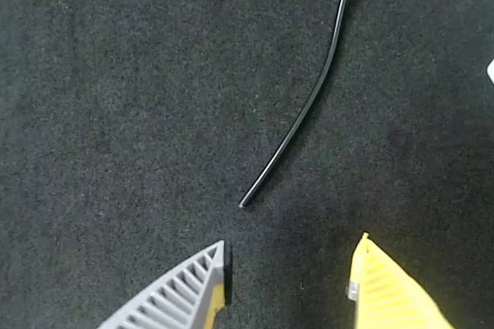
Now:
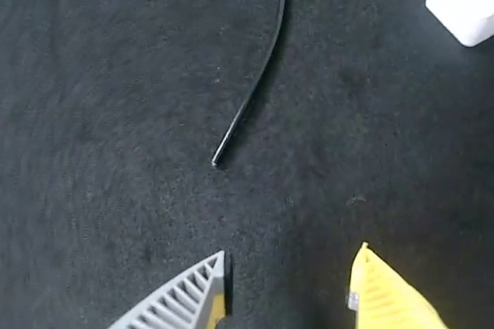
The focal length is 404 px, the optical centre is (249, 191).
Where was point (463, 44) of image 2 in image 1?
out of view
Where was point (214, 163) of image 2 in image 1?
[241, 205]
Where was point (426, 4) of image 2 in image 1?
[487, 70]
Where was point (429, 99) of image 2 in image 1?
[474, 175]
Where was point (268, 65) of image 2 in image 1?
[311, 104]
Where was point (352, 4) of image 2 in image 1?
[409, 53]
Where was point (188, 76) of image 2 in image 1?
[222, 99]
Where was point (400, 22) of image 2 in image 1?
[457, 84]
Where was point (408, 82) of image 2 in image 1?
[455, 152]
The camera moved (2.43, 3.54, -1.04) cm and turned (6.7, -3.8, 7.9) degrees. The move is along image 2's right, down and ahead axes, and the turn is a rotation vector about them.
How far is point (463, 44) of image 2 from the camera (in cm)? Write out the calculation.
In image 1: out of view, so can't triangulate
Depth ≈ 16.0 cm
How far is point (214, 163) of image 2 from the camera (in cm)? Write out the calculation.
In image 1: (241, 205)
Lens distortion: small
Corrected for the turn = (241, 205) rotated by (-6.7, 3.8, -7.9) degrees = (273, 252)
Shift in y = 252 − 163 = 89 px
Pixels from centre = 252 − 191 = 61 px
Depth = (focal length × move down − pixels from centre × move ahead) / shift = (404 × 3.54 − 61 × (-1.04)) / 89 = (1430.16 − (-63.44)) / 89 = 1493.6 / 89 = 16.8 cm
